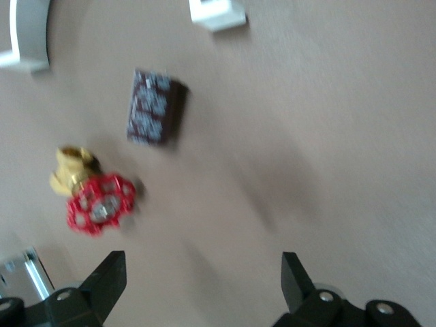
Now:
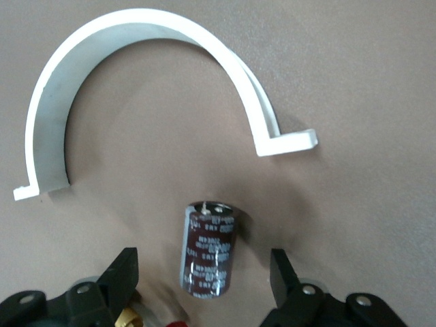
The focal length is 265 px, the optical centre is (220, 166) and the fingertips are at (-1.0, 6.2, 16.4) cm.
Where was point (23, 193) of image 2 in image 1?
[5, 58]
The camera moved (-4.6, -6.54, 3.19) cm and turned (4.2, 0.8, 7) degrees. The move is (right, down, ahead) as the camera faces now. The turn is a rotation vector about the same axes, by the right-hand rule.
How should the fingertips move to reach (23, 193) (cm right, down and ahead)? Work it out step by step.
Same point in image 1: (5, 58)
Lens distortion: small
Corrected for the turn = (5, 58) rotated by (-4.2, -0.8, -7) degrees = (-6, 105)
Shift in y = 105 - 193 = -88 px
Pixels from centre = 105 - 166 = -61 px
Depth = (focal length · move down - pixels from centre · move ahead) / shift = (265 · (-6.54) - (-61) · 3.19) / (-88) = (-1733.1 - (-194.59)) / (-88) = -1538.51 / (-88) = 17.5 cm
Right of the camera ≈ -13.2 cm
Down from the camera ≈ 1.8 cm
From the fingertips = (right, down, depth) - fingertips = (-13.2, 1.8, 17.5) - (-1.0, 6.2, 16.4) = (-12.2, -4.4, 1.1) cm
Between the fingers? no
